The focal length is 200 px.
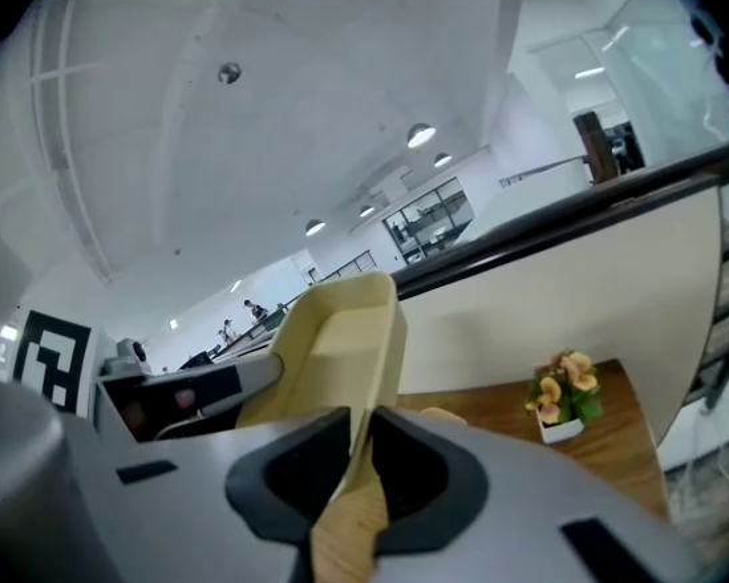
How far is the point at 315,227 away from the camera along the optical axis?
15.048 ft

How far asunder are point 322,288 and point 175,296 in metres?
4.796

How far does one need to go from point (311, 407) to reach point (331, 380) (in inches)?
1.05

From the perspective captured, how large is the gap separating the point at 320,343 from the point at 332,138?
14.026 ft

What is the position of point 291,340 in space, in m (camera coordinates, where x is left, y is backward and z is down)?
(0.066, -0.171, 0.044)

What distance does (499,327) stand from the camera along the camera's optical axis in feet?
1.021

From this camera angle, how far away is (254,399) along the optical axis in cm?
13.7

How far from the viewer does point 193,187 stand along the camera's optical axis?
93.30 inches

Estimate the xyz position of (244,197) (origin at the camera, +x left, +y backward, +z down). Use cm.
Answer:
(229.9, -339.2, -186.0)

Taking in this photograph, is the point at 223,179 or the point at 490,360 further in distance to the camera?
the point at 223,179

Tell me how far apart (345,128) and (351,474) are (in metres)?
4.369

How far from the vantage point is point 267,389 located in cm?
14.2

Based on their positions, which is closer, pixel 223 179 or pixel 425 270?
pixel 425 270

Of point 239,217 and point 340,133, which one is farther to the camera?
point 239,217

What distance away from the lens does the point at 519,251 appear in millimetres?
255

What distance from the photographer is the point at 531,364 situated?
303 millimetres

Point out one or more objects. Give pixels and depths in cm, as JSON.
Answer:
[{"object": "container", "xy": [335, 341], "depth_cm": 17.4}]

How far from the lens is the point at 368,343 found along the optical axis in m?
0.156
